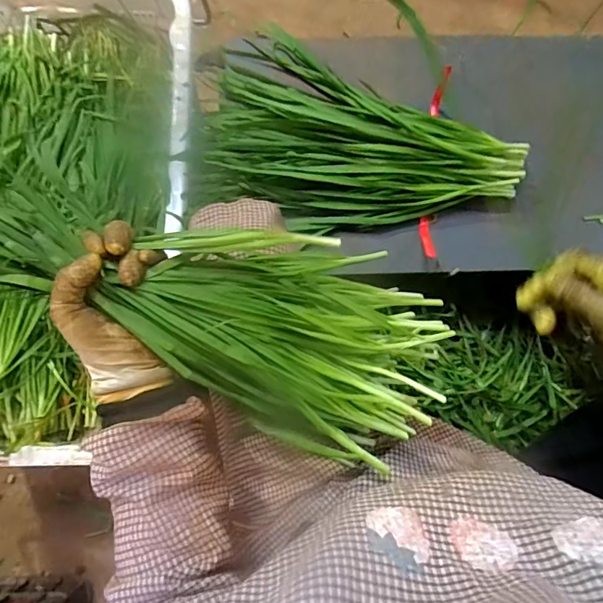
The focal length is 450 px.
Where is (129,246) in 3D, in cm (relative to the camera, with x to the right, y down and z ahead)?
(-14.3, -4.6, 37.7)

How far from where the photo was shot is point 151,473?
0.362 metres

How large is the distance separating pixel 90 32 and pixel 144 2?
0.100m

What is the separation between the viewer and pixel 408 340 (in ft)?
1.304

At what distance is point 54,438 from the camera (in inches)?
22.67

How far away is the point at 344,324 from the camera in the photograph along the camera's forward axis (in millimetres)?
394

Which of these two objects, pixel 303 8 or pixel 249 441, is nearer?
pixel 249 441

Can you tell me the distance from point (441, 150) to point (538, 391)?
1.553 ft

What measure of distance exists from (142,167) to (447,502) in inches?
23.23

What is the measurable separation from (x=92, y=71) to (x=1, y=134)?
0.163 meters

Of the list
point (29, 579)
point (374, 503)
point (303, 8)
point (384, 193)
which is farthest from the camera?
point (303, 8)

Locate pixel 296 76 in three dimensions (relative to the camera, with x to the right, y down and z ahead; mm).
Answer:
(-8, -338, 678)

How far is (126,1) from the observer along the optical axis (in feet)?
2.236

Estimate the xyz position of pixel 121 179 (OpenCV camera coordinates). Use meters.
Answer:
(-0.258, -0.175, 0.649)

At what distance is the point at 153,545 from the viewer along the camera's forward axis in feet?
1.145

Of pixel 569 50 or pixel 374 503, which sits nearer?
pixel 374 503

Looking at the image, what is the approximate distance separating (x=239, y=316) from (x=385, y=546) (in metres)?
0.203

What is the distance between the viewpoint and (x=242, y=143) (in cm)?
63.0

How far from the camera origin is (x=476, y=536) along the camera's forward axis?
0.285 m

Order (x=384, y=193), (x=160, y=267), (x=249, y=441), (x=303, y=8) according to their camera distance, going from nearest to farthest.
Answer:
(x=160, y=267) < (x=249, y=441) < (x=384, y=193) < (x=303, y=8)

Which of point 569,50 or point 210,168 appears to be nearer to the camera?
point 210,168

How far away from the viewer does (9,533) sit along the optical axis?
34.75 inches

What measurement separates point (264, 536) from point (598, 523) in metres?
0.297
